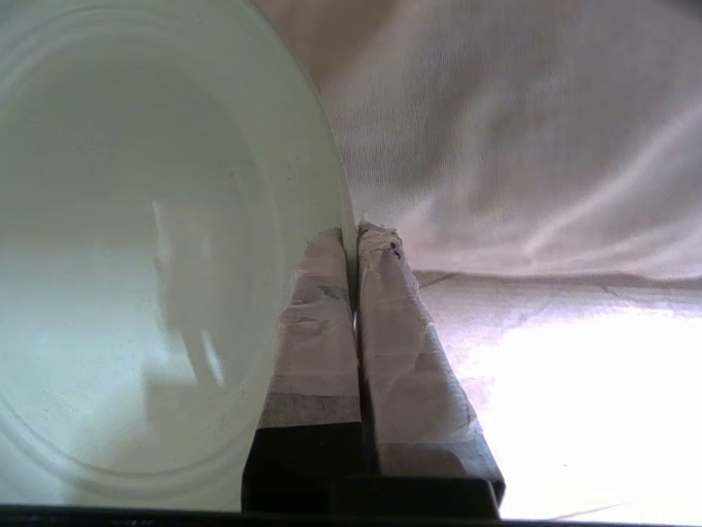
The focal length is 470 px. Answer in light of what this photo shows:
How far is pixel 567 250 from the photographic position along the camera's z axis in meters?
0.224

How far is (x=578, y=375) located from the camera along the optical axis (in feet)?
1.980

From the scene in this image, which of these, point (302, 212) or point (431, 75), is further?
point (431, 75)

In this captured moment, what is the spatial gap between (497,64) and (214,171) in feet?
0.387

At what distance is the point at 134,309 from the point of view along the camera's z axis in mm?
177

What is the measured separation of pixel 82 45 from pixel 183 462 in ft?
0.511

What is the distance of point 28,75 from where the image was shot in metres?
0.163

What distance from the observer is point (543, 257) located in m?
0.230

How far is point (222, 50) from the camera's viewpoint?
147 mm

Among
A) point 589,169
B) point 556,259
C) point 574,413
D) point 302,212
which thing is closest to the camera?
point 302,212

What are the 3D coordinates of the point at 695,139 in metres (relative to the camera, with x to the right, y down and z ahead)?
(0.121, -0.044, 0.174)

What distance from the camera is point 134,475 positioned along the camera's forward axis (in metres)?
0.175

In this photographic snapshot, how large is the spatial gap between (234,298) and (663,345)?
23.15 inches

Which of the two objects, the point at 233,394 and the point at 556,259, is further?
the point at 556,259

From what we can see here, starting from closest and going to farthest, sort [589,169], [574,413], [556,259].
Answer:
[589,169] < [556,259] < [574,413]

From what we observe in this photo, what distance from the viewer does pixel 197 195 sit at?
16.6 cm

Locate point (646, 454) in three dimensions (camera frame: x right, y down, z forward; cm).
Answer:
(34.7, 22.5, 57.8)

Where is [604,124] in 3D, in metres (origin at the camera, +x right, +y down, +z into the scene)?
(0.094, -0.052, 0.183)

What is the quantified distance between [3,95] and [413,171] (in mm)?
165

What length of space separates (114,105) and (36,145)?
37 millimetres

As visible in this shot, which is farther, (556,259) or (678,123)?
(556,259)

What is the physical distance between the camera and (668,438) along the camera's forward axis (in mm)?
573
